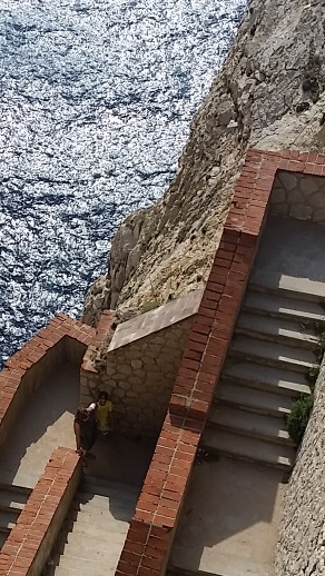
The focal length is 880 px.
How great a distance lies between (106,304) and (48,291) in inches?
783

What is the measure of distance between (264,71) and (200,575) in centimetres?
1810

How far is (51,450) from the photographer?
14032 millimetres

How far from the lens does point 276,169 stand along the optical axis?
12.7 m

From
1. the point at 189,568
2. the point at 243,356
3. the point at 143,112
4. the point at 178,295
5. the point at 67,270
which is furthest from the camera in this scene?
the point at 143,112

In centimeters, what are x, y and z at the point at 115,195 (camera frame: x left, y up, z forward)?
(260, 505, 4872)

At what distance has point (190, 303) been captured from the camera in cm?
1293

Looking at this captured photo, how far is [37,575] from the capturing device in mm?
10944

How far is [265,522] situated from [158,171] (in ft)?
133

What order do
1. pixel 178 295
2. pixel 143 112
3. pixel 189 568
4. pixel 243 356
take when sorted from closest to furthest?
pixel 189 568 < pixel 243 356 < pixel 178 295 < pixel 143 112

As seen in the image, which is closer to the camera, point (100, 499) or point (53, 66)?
point (100, 499)

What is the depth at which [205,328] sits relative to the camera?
1115cm

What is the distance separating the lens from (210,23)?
194 ft

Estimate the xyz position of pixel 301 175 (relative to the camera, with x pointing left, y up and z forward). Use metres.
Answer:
(-1.97, 1.60, 12.77)

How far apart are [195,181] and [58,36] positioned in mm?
40283

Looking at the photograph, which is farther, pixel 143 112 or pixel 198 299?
pixel 143 112

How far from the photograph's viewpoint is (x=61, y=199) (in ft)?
160

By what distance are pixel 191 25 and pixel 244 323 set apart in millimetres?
50772

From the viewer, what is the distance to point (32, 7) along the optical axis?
204ft

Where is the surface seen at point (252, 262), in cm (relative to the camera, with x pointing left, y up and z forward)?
(-120, 33, 1194)

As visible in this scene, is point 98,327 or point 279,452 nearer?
point 279,452

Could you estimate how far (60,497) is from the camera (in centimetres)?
1164

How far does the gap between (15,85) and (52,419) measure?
43.9 metres
